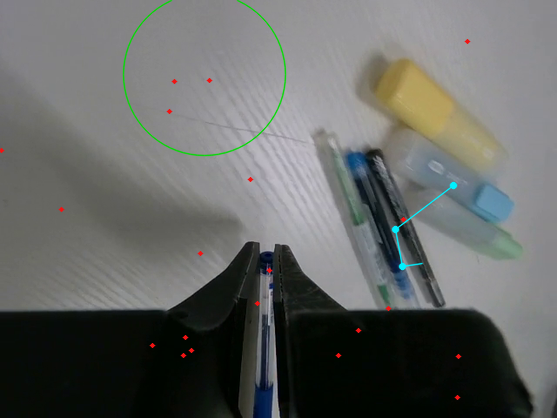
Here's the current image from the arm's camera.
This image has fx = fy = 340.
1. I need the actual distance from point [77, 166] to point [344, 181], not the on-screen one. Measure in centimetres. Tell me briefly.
Around 12.0 cm, point to point.
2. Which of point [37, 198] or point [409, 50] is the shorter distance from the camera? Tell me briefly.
Looks like point [37, 198].
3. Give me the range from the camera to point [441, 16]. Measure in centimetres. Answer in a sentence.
It's about 17.5 cm away.
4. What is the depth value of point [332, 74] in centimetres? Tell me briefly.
15.7 cm, roughly.
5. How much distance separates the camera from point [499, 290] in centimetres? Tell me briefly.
29.6 cm from the camera.
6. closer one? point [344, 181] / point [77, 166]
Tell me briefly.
Looks like point [77, 166].
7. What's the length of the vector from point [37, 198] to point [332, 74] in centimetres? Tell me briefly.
Around 13.1 cm, point to point.
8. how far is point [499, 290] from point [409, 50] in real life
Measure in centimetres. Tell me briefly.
Around 23.2 cm.
